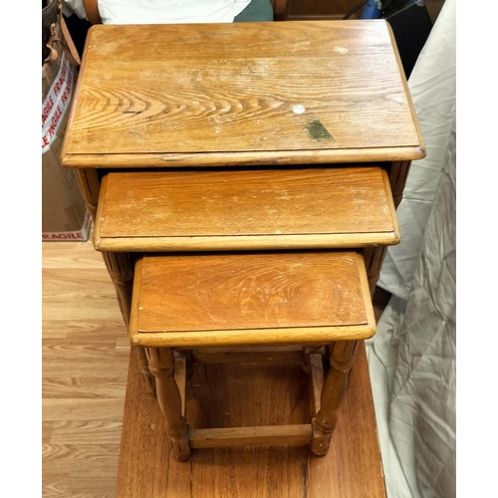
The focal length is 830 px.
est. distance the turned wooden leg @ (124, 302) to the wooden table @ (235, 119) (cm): 35
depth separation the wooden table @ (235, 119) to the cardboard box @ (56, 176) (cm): 69
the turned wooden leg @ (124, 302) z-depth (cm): 138
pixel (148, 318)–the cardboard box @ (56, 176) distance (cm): 91
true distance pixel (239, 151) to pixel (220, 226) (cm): 12
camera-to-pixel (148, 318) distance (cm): 117
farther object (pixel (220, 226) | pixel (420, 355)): pixel (420, 355)
